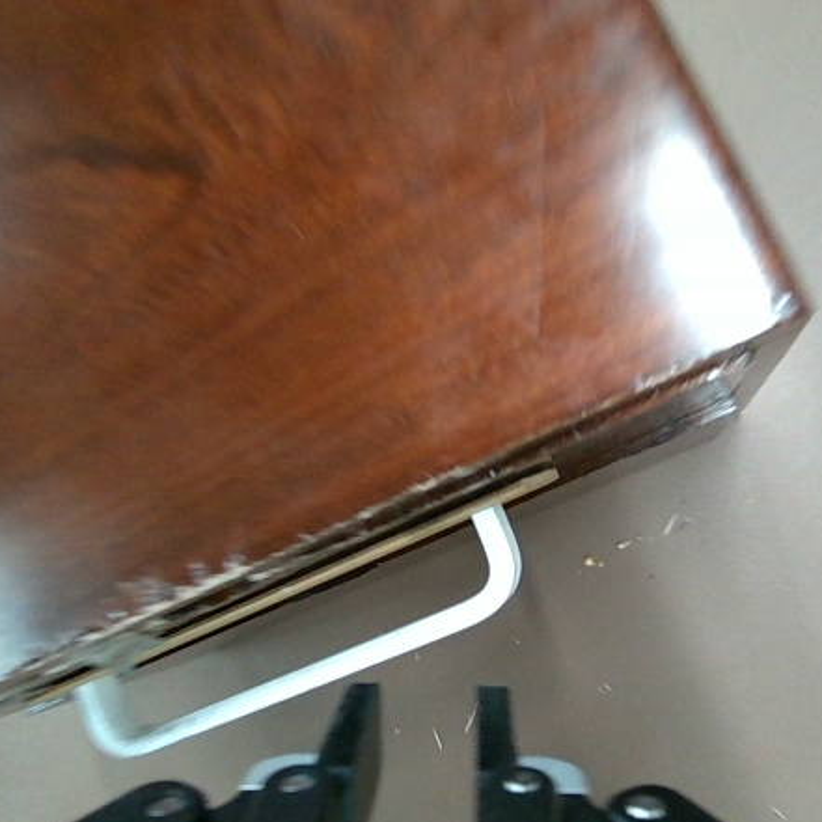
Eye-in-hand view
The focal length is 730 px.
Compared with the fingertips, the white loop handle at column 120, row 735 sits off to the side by 11.1 cm to the left.
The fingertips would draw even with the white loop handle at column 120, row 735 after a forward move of 8.1 cm.
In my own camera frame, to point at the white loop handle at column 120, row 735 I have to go down.
